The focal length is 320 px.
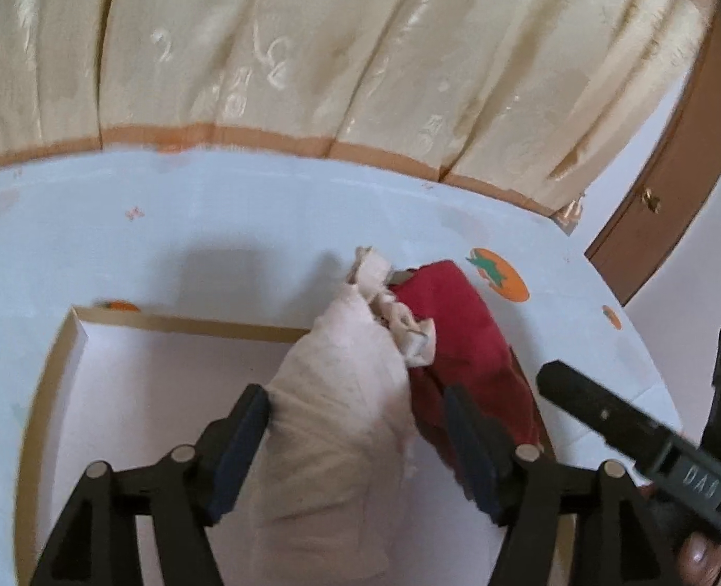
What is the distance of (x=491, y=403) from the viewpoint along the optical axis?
0.141m

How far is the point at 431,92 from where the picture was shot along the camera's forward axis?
1.158 feet

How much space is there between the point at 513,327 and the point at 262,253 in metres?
0.237

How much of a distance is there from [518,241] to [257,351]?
1.335 ft

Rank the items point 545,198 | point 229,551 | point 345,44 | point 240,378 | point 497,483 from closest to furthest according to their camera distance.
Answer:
point 497,483
point 229,551
point 240,378
point 345,44
point 545,198

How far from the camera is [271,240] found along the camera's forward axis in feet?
0.860

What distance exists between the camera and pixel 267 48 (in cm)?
26.5

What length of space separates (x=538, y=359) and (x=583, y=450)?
99 mm

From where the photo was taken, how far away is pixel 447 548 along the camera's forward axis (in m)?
0.130

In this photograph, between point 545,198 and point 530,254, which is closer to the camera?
point 530,254

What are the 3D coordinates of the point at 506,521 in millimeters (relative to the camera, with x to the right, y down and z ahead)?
(37, 56, 58)

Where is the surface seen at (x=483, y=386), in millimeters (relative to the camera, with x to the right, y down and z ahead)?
(61, 45, 145)

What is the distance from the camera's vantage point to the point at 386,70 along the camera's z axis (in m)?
0.322

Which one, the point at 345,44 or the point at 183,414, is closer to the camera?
the point at 183,414

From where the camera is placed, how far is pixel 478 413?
9.2 centimetres

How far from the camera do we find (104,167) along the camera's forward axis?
267 mm

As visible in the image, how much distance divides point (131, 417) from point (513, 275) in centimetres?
38.8

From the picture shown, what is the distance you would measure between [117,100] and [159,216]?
0.635ft

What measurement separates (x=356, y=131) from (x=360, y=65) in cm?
9.3

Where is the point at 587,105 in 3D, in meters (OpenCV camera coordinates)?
(0.374, -0.314, 0.360)

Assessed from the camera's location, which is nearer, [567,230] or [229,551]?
[229,551]

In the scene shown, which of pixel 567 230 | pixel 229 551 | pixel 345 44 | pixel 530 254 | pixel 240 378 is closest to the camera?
pixel 229 551

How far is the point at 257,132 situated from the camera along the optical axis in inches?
13.91
